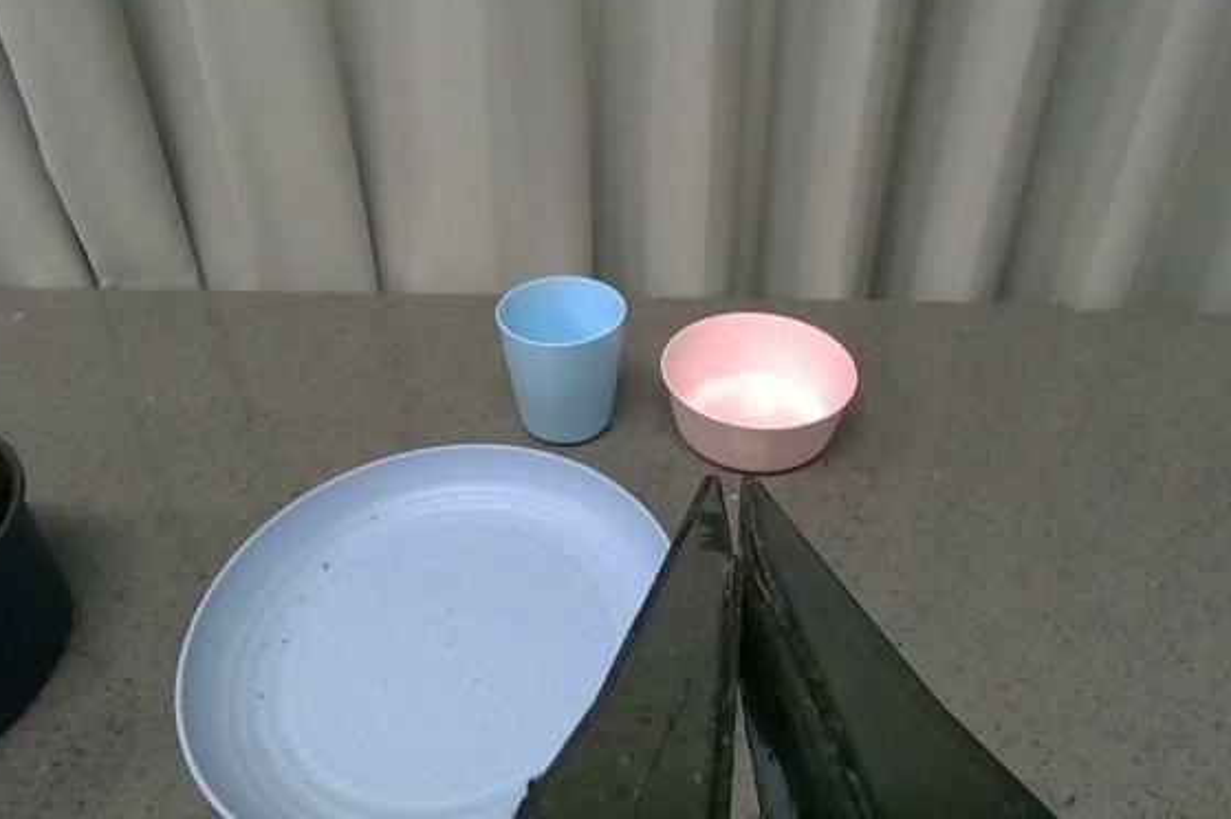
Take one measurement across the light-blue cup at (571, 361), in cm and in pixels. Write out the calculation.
True size ≈ 6.5 cm
Endpoints: (507, 361), (619, 361)
Size in pixels = 619 − 507 = 112 px
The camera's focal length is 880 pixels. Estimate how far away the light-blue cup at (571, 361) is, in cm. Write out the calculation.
Distance = focal length × true size ÷ size in pixels = 880 × 6.5 ÷ 112 = 51.1 cm
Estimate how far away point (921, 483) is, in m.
0.513
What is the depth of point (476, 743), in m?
0.366
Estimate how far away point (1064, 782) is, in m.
0.357
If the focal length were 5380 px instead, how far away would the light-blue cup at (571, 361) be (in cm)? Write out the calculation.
Distance = focal length × true size ÷ size in pixels = 5380 × 6.5 ÷ 112 = 312.2 cm
